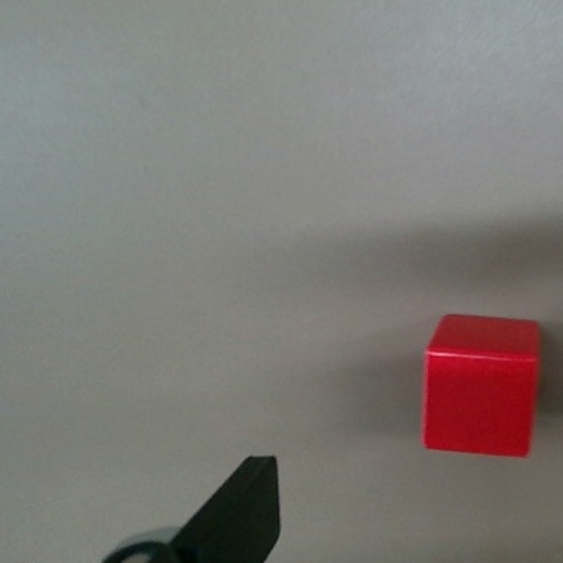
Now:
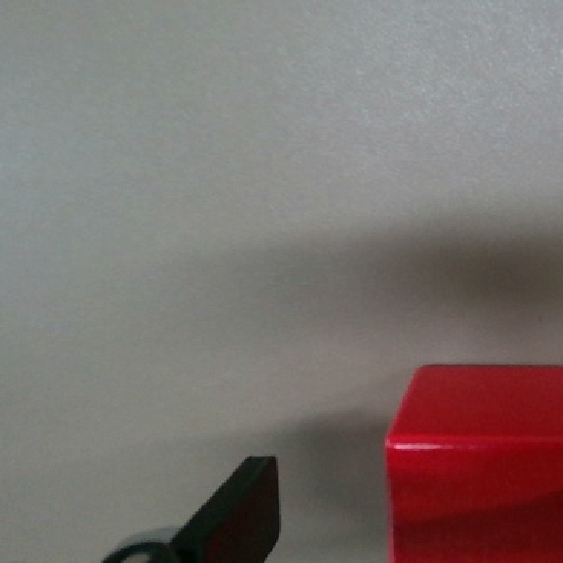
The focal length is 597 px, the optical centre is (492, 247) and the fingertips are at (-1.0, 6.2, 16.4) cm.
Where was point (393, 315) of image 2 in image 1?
[421, 284]
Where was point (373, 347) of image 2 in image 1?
[406, 305]
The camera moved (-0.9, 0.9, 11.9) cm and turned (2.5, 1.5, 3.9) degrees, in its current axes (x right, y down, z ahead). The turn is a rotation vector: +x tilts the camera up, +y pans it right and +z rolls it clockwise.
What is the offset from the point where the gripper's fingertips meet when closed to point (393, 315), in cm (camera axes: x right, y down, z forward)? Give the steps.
Same point in image 1: (421, 284)
Lens distortion: too large to triangulate
Depth ~ 17.8 cm
Right of the camera = (x - centre x) * depth / focal length = (393 - 492) * 17.8 / 597 = -3.0 cm
Down from the camera = (y - centre y) * depth / focal length = (315 - 247) * 17.8 / 597 = 2.0 cm
From the fingertips = (right, down, depth) - fingertips = (-3.0, 2.0, 17.8) - (-1.0, 6.2, 16.4) = (-2.0, -4.2, 1.4) cm
Would closing now pinch that exact spot? no
